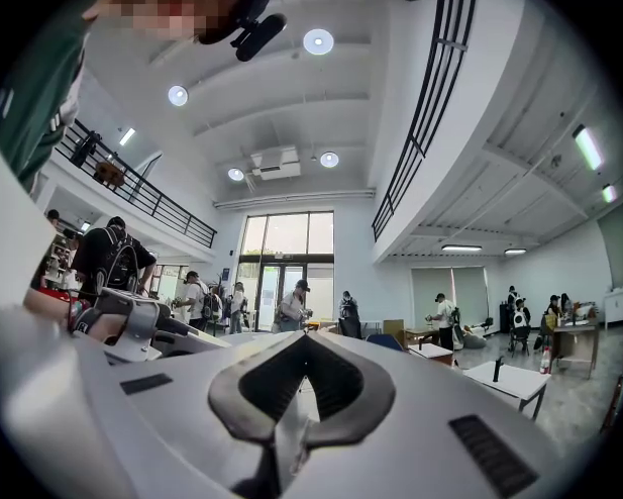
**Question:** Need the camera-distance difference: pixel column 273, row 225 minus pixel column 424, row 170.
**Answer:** Roughly 386 cm.

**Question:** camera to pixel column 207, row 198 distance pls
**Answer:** Roughly 486 cm.

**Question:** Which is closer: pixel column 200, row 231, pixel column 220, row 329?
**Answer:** Pixel column 220, row 329.

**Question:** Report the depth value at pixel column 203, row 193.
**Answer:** Roughly 466 cm.

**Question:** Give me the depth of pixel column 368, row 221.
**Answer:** Roughly 464 cm.

